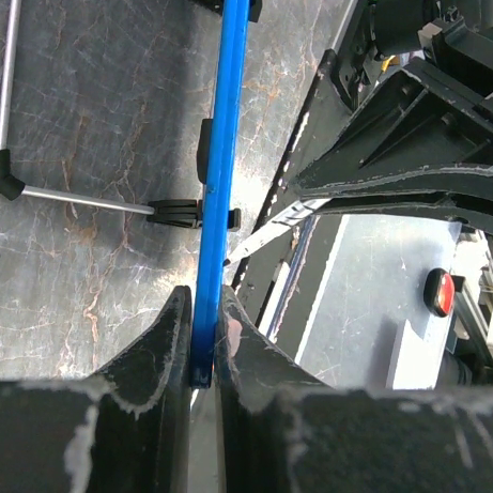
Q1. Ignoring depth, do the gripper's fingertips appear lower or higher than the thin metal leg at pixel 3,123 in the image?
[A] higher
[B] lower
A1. B

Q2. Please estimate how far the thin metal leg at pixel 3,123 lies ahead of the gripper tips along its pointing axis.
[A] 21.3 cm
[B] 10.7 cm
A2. B

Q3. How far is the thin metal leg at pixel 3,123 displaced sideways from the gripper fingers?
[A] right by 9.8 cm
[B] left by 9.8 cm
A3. B

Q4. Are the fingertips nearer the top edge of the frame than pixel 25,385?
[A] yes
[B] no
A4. A

